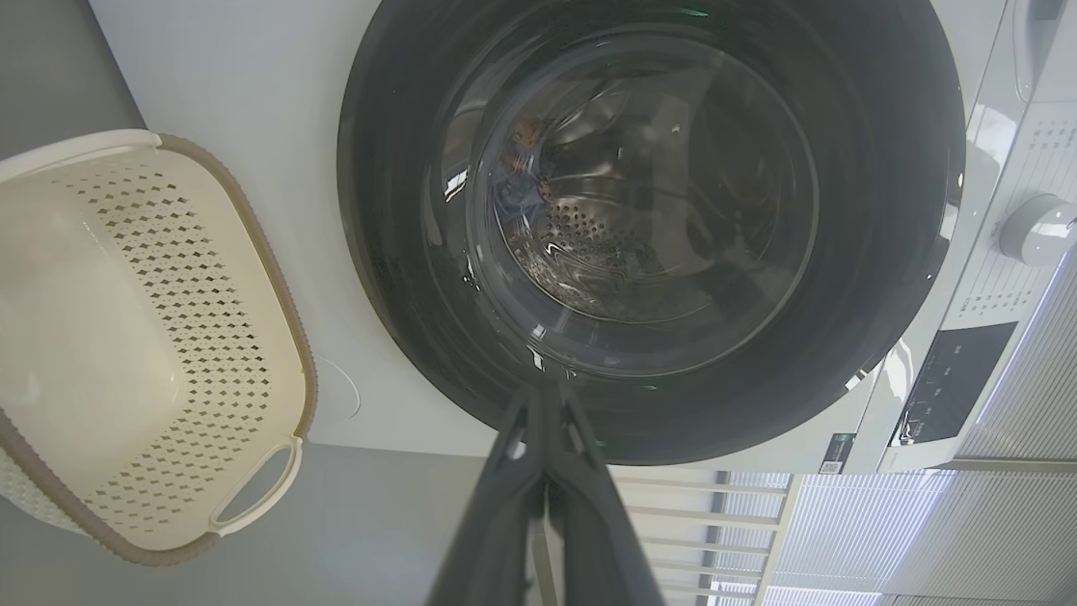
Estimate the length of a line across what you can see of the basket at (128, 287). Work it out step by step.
Physical span ≈ 28.5 cm
Opposite edges: (128, 130), (128, 559)
Apparent span = 559 - 130 = 429 px
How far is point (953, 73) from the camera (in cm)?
27.0
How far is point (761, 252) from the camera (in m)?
0.39
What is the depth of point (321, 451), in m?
0.68
